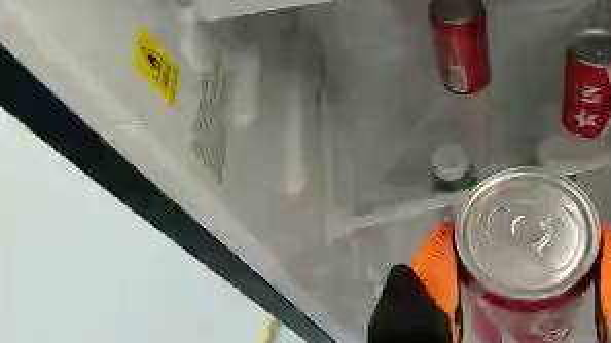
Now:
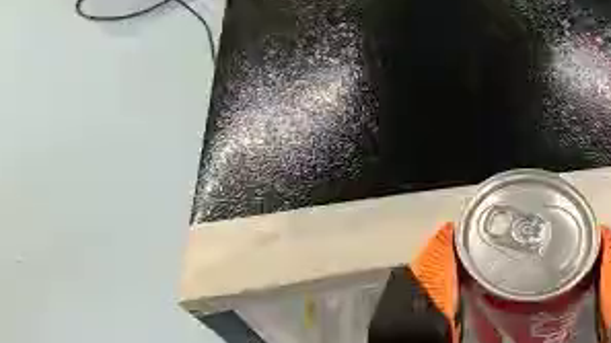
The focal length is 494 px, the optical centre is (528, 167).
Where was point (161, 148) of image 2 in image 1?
hidden
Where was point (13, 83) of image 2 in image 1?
out of view
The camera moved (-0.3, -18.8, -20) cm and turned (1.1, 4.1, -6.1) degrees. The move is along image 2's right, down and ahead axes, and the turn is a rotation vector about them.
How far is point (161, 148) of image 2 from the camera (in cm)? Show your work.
Same point in image 1: hidden, so can't triangulate
Estimated depth ~ 121.9 cm
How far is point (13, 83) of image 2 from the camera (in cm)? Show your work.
Same point in image 1: out of view, so can't triangulate
Estimated depth ~ 127.5 cm
